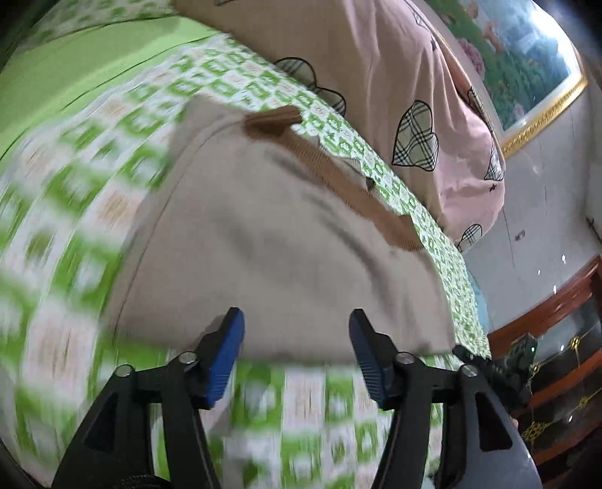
<question>Need depth of the spot at x=176, y=149 from the camera. A rough figure will do.</question>
<answer>172 millimeters</answer>
<question>Which is closer to where the photo was taken from, the spot at x=470, y=345 or the spot at x=207, y=377?</question>
<answer>the spot at x=207, y=377</answer>
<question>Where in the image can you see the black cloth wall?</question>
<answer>I don't see the black cloth wall anywhere in the frame.</answer>
<question>Where in the image do you see the small beige garment, and how far from the camera (in mm)?</question>
<answer>x=271, y=233, 186 millimeters</answer>
